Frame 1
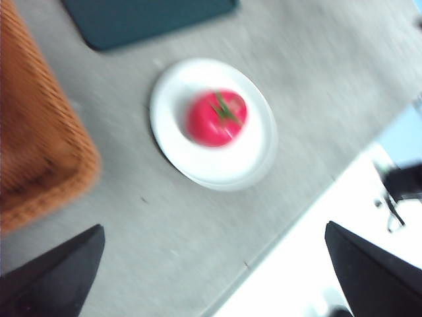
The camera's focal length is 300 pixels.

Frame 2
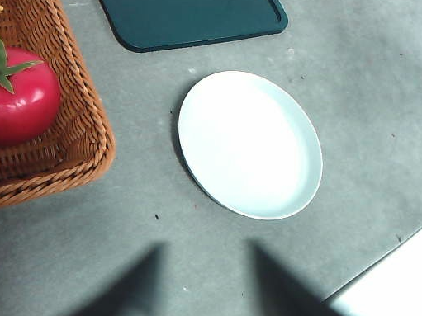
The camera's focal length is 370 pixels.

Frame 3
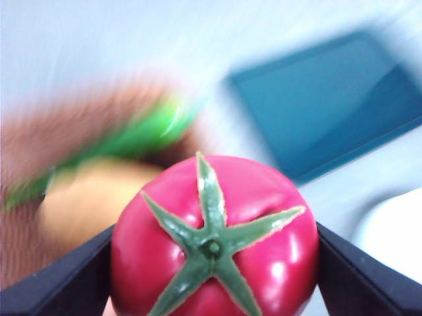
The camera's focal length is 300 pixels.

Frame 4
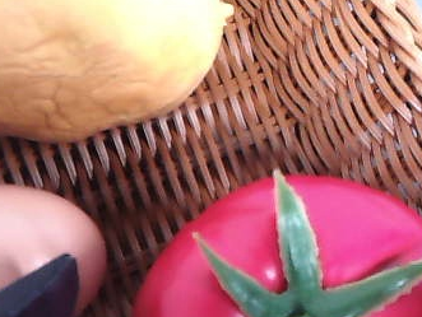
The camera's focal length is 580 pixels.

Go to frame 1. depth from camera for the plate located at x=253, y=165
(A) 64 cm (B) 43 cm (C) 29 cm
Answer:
(B)
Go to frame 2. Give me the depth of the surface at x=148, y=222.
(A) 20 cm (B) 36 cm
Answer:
(B)
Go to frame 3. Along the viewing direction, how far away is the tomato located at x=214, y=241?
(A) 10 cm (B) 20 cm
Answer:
(A)
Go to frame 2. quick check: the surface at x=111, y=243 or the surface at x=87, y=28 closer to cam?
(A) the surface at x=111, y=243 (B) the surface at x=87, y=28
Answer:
(A)
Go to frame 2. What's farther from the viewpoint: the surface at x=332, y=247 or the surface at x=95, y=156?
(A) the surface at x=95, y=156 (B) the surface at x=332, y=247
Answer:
(B)
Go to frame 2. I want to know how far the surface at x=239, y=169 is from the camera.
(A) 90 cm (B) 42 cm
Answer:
(B)
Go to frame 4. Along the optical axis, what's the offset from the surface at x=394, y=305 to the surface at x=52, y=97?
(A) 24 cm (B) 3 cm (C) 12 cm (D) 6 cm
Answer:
(B)
